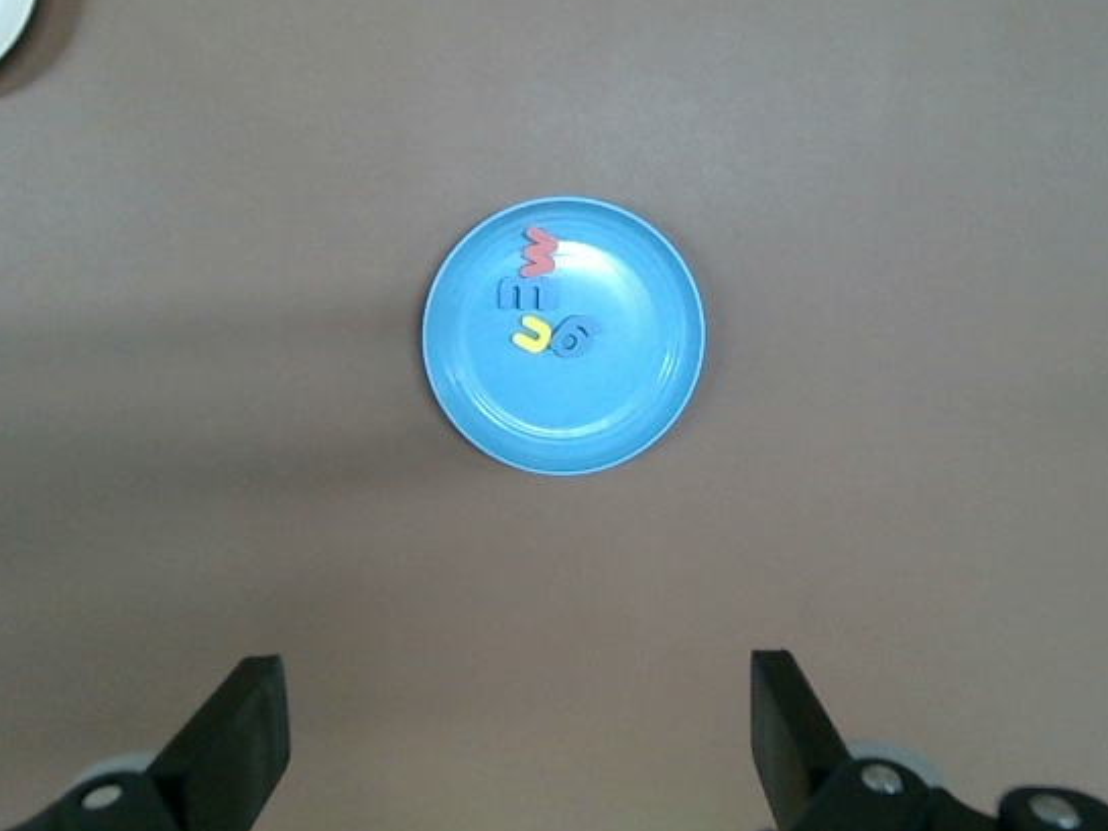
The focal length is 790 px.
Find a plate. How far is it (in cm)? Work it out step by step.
Position in the image: (562, 311)
Edge pixels: (423, 336), (704, 336)
Span in pixels = 704 − 423 = 281 px
Physical span ≈ 19.7 cm
Distance = focal length × physical span ÷ span in pixels = 790 × 19.7 ÷ 281 = 55.4 cm
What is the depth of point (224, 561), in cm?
59.2
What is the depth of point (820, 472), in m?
0.608
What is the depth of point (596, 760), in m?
0.646
